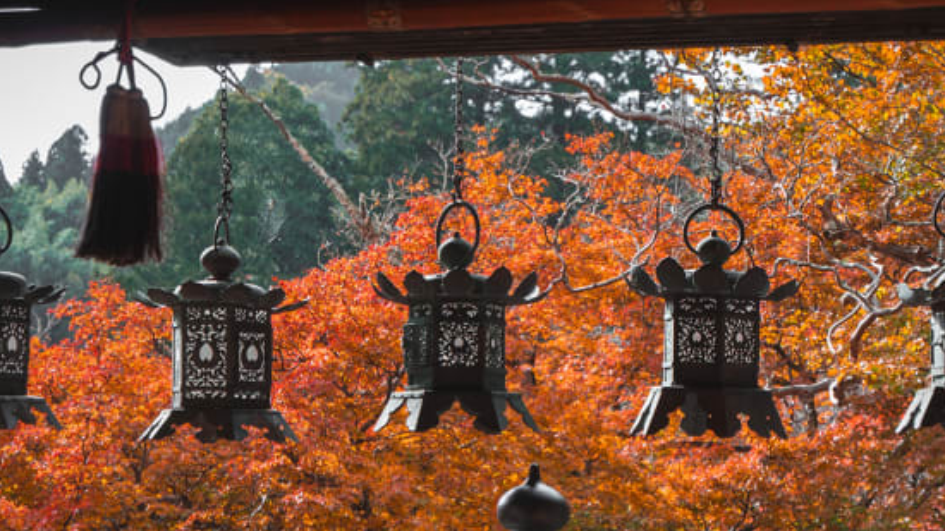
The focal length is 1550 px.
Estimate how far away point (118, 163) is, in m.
2.822
